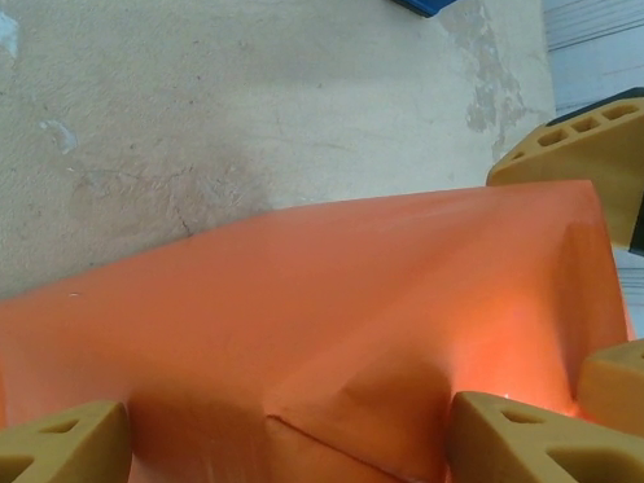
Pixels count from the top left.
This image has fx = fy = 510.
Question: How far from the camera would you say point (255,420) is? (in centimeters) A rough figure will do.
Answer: 7 cm

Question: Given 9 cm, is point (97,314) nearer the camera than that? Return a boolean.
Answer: False

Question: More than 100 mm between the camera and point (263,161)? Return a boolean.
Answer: True

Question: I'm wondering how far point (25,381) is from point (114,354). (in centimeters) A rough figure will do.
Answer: 5 cm

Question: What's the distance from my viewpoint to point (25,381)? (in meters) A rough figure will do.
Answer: 0.13 m

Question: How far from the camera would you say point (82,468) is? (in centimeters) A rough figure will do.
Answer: 7 cm

